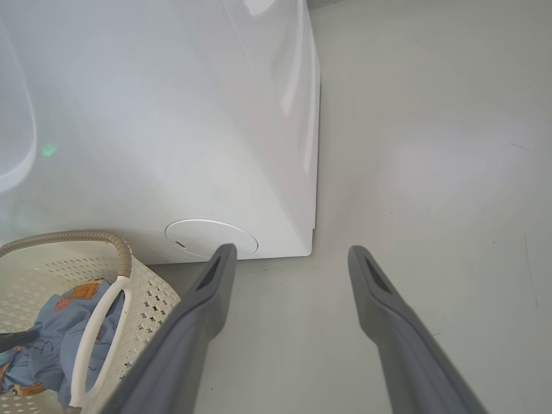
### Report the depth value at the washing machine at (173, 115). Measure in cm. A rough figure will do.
18

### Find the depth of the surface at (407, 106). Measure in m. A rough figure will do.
0.46

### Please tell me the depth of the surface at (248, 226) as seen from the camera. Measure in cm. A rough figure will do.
29

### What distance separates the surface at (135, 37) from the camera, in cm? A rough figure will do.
14

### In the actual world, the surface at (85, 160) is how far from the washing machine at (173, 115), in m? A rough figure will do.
0.10

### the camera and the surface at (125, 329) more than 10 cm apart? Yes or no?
Yes.

